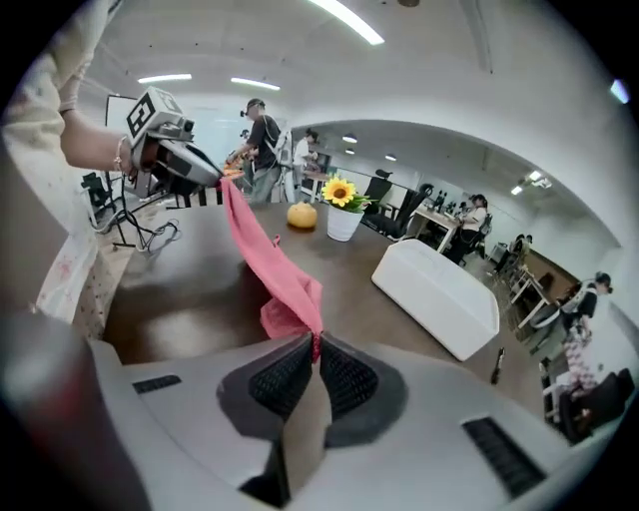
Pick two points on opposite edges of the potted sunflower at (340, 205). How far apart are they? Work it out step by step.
Actual size: about 15.8 cm
Edge pixels: (327, 231), (352, 183)
Apparent size = sqrt((352 - 327)^2 + (231 - 183)^2) = 54 px
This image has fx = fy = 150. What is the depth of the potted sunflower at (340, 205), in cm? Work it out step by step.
Distance from the camera = focal length * actual size / apparent size = 150 * 15.8 / 54 = 43.9 cm
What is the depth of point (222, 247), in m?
0.316
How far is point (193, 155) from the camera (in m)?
0.146
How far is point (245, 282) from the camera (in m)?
0.247
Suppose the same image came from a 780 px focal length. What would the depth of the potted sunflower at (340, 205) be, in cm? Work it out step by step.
Distance from the camera = focal length * actual size / apparent size = 780 * 15.8 / 54 = 228.2 cm
